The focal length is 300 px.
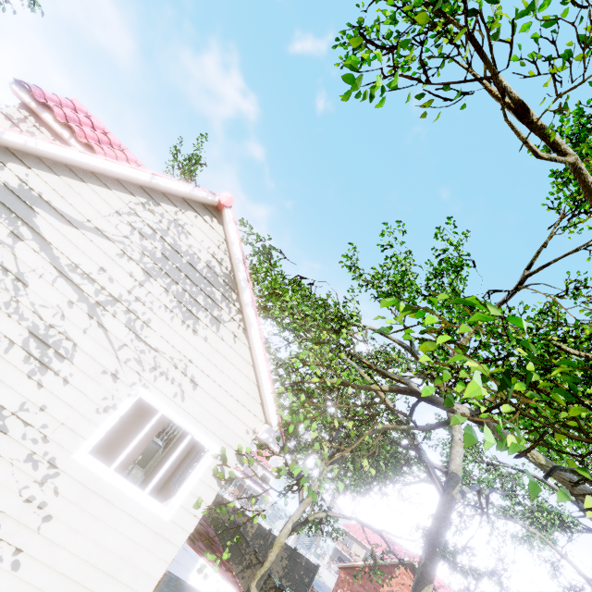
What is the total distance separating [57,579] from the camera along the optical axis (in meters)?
4.50

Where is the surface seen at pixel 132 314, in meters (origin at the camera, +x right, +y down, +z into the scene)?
(-3.14, 0.36, 5.69)

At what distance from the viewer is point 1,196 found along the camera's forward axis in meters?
5.09

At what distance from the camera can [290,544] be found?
4112cm

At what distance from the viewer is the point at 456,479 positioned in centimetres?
1438

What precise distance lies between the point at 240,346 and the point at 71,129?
19.1 ft

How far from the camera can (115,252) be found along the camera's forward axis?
227 inches

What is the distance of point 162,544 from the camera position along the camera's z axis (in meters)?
5.19

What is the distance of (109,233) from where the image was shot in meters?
5.77

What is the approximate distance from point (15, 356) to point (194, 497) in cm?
392

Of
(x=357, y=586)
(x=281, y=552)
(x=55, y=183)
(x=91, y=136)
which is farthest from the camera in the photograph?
(x=281, y=552)

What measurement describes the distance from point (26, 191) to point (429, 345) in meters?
6.95

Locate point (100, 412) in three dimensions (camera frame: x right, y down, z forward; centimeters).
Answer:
(-341, 202, 515)

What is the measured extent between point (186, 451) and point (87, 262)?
5.76 meters

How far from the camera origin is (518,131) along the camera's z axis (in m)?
5.39

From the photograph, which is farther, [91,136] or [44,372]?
[91,136]

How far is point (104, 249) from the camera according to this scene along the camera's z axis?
18.6 feet

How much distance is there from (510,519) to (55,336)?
130 ft

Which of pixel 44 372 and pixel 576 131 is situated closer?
pixel 44 372

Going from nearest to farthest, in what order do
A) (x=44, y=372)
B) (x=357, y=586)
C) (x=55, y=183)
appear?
(x=44, y=372) → (x=55, y=183) → (x=357, y=586)

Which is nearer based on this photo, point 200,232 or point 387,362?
point 200,232

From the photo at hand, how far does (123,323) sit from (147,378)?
1.14 metres

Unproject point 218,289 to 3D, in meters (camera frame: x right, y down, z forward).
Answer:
(-1.71, -0.15, 6.57)
